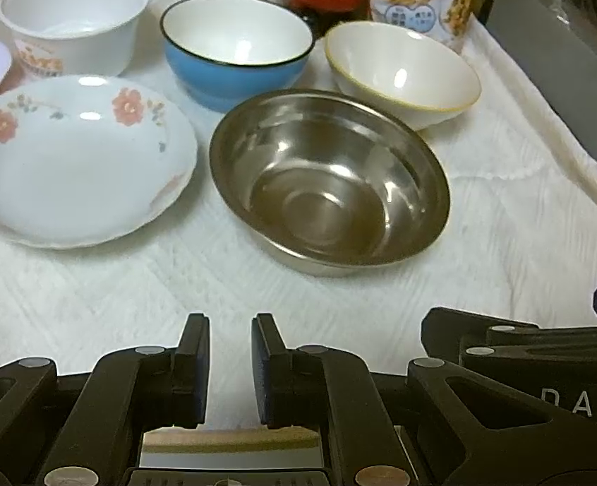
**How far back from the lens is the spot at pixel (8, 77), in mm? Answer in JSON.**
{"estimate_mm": 440}

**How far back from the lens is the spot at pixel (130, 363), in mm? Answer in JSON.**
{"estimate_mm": 94}

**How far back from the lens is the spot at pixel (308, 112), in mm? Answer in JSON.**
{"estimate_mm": 417}

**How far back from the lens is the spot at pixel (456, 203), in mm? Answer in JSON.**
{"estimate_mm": 447}

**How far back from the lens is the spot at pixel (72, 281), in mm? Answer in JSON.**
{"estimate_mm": 322}

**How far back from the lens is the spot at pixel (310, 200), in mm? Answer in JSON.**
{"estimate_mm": 415}

